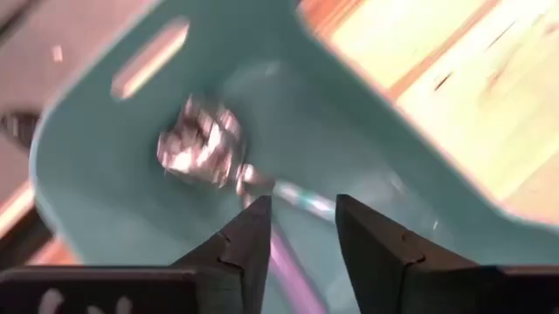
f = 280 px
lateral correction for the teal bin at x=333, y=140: right
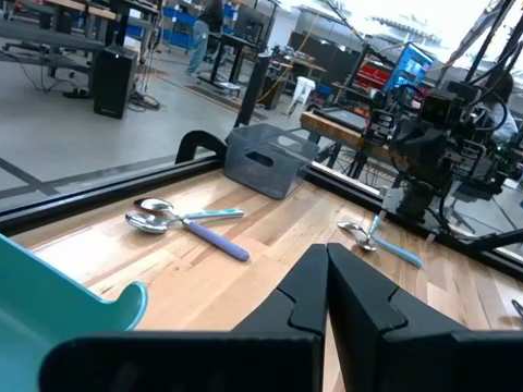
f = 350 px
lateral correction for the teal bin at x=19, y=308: left
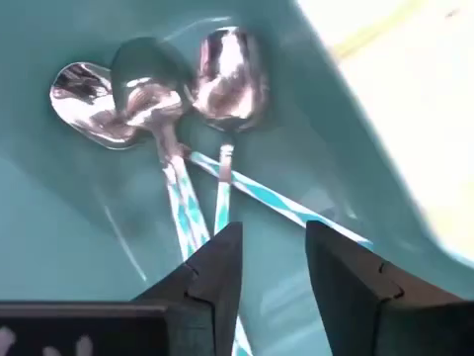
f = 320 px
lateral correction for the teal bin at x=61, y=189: left
